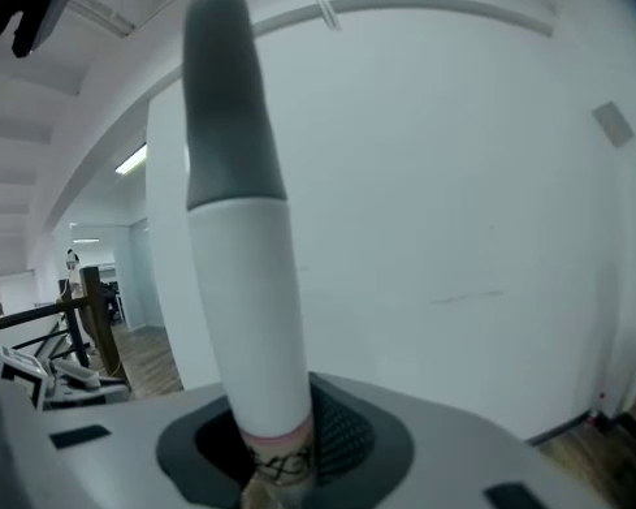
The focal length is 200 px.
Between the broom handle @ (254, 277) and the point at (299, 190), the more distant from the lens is the point at (299, 190).
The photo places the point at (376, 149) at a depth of 0.582 metres.
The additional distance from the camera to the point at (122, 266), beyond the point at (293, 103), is 2.369 metres.
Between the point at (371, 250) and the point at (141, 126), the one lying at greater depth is the point at (141, 126).
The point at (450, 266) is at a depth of 0.556 metres.
